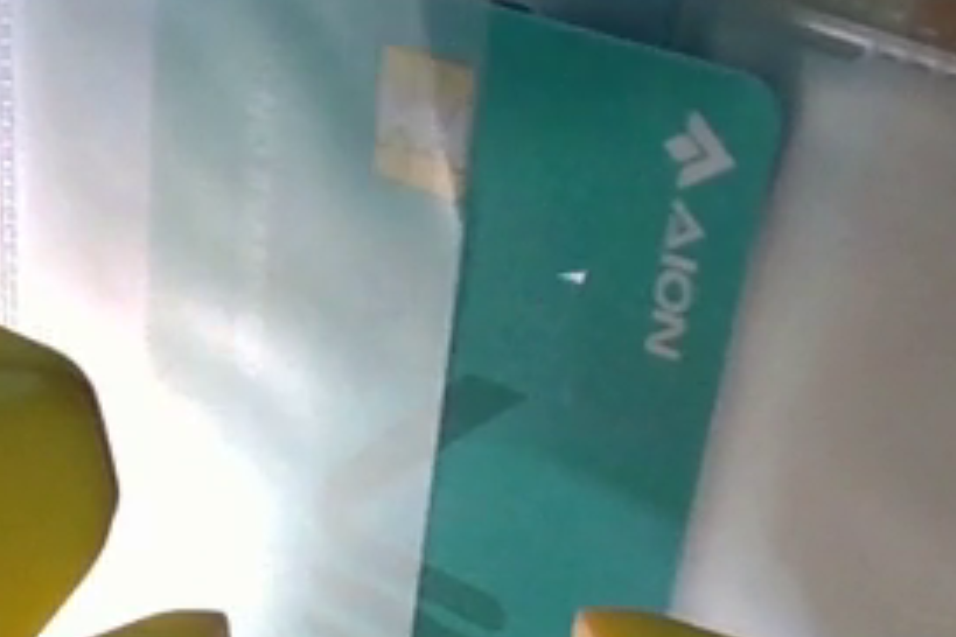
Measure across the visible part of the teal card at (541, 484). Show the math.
Real span ≈ 2.1 cm
Endpoints: (439, 460), (687, 520)
Apparent span = √((687 - 439)² + (520 - 460)²) = 255 px
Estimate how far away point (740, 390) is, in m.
0.099
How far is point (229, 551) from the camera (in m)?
0.132
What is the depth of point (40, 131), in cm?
13.1
